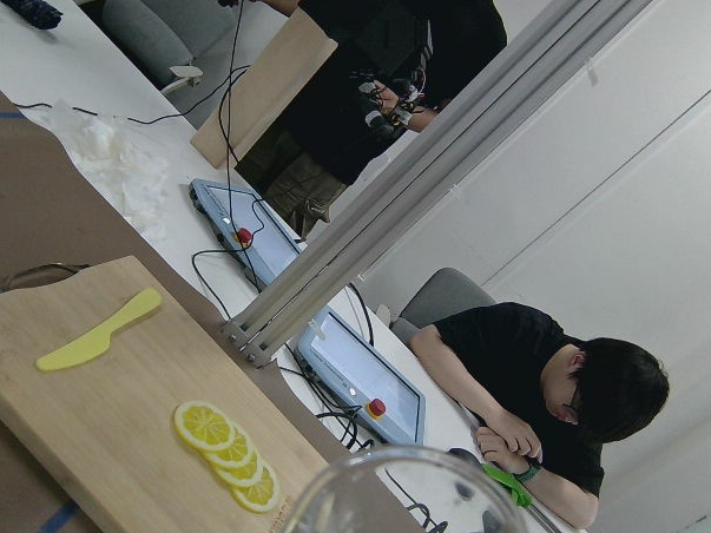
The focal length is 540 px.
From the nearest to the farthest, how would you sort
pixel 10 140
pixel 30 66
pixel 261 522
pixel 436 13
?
pixel 261 522 → pixel 10 140 → pixel 30 66 → pixel 436 13

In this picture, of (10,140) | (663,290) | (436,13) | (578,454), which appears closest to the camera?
(10,140)

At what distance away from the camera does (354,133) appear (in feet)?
5.099

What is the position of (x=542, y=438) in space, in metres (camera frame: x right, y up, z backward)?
(0.457, -0.418, -1.335)

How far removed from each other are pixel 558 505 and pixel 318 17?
4.007 ft

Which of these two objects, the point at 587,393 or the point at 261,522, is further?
the point at 587,393

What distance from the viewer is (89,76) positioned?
3.687 feet

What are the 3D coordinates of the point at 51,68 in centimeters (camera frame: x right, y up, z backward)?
(-57.8, 37.6, -102.6)

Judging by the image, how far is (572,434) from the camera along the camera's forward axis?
131.7 centimetres

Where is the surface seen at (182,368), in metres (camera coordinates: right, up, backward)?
(-0.171, -0.101, -0.537)

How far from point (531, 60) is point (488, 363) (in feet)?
3.092

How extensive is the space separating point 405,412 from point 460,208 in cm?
157.2

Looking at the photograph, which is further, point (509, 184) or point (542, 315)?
point (509, 184)

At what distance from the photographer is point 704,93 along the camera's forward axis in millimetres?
2151

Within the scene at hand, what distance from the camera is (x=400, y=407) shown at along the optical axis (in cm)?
103.9

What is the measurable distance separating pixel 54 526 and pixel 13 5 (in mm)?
1090

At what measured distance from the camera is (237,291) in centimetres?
95.4

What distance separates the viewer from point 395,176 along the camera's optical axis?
56.6 cm

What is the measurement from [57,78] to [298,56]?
48.0 cm

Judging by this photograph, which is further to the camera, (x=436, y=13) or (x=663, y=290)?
(x=663, y=290)

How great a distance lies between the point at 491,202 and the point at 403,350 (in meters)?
1.296

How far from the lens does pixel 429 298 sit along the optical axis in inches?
71.33

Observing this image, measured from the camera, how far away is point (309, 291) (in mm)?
613
